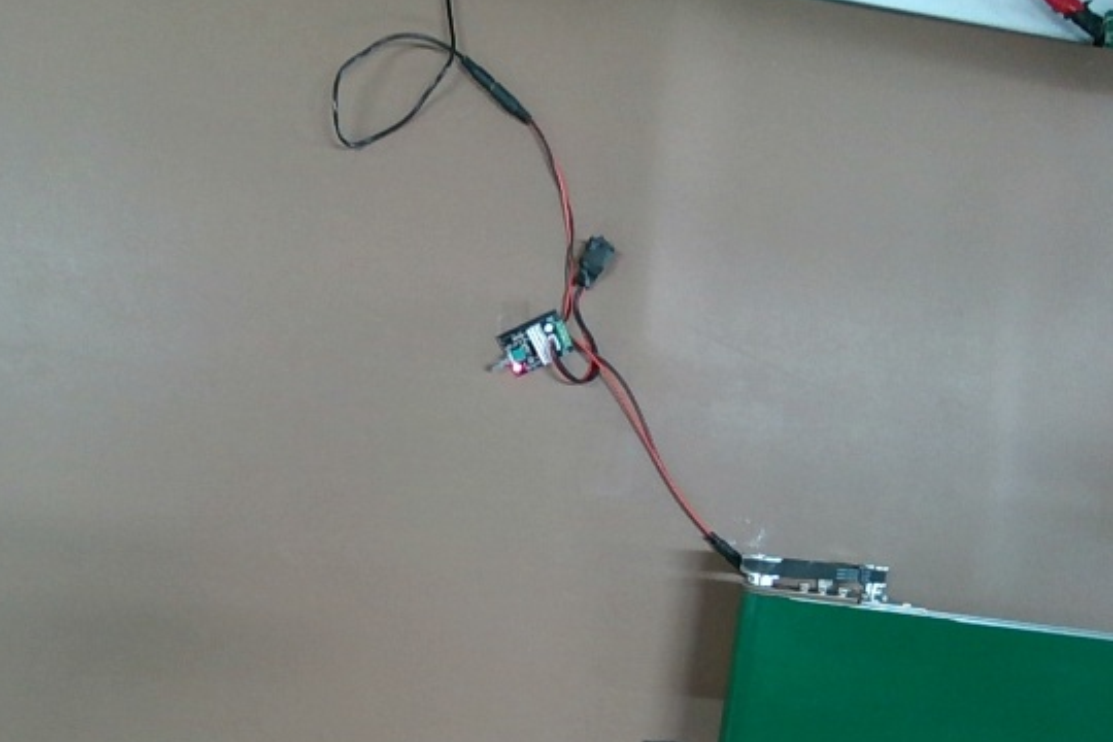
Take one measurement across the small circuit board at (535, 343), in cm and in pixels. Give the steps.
True size ≈ 6.0 cm
Endpoints: (495, 362), (566, 329)
Size in the image = sqrt((566 - 495)^2 + (362 - 329)^2) = 78 px
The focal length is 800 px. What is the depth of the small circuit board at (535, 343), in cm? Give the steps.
Depth = focal length * true size / size in the image = 800 * 6.0 / 78 = 61.5 cm
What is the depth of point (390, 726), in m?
0.630
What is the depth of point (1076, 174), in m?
0.632
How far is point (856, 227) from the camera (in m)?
0.627
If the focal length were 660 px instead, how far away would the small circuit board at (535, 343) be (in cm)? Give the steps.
Depth = focal length * true size / size in the image = 660 * 6.0 / 78 = 50.8 cm
